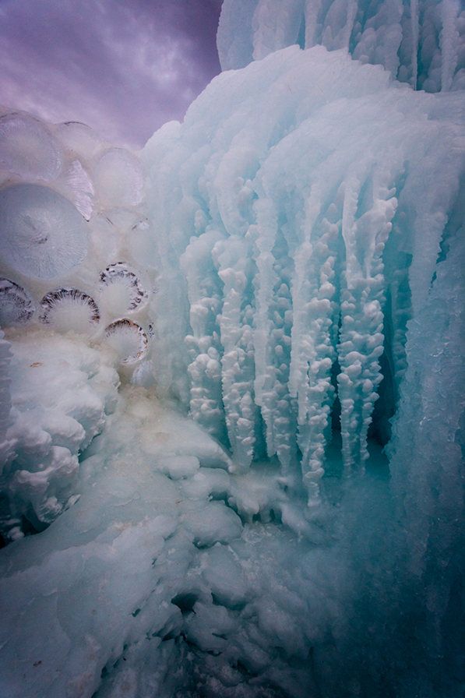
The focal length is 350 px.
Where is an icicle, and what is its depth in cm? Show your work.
Pixel: (313, 340)
Endpoints: (311, 503), (315, 185)
Span in pixels = sqrt((315 - 311)^2 + (503 - 185)^2) = 318 px
True span ≈ 122.4 cm
Depth = focal length * true span / span in pixels = 350 * 122.4 / 318 = 134.7 cm
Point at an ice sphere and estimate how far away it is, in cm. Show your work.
Pixel: (69, 310)
Endpoints: (40, 303), (99, 317)
Span in pixels = sqrt((99 - 40)^2 + (317 - 303)^2) = 61 px
True span ≈ 29.5 cm
Depth = focal length * true span / span in pixels = 350 * 29.5 / 61 = 169.3 cm
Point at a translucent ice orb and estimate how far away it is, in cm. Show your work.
Pixel: (119, 178)
Endpoints: (110, 149), (128, 206)
Span in pixels = sqrt((128 - 110)^2 + (206 - 149)^2) = 60 px
True span ≈ 29.3 cm
Depth = focal length * true span / span in pixels = 350 * 29.3 / 60 = 170.9 cm
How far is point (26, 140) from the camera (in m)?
1.489
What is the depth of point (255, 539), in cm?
154.8
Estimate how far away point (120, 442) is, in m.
1.611
